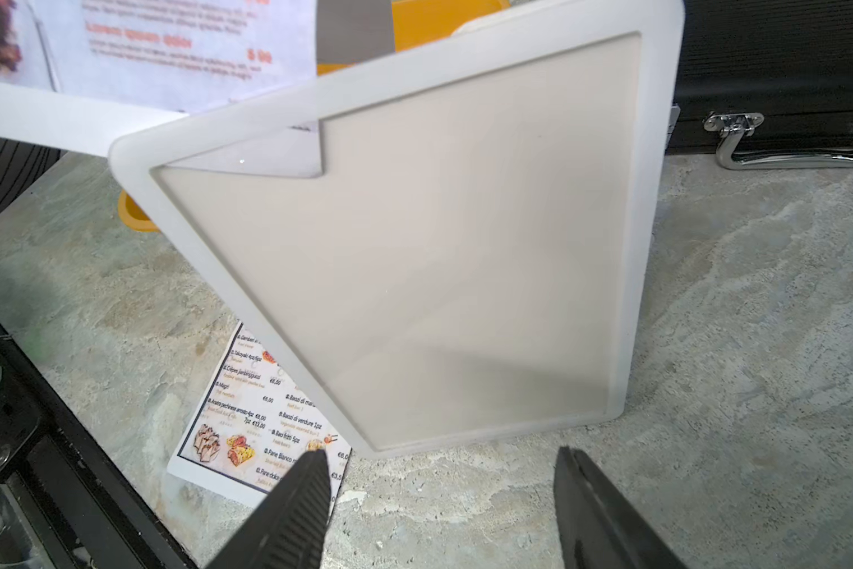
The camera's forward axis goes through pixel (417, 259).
(1) what's the x/y/z offset of the DIM SUM INN menu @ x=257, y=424 from the fingertips in millimeters? camera axes: x right, y down, z forward
Solution: (-130, 65, 184)
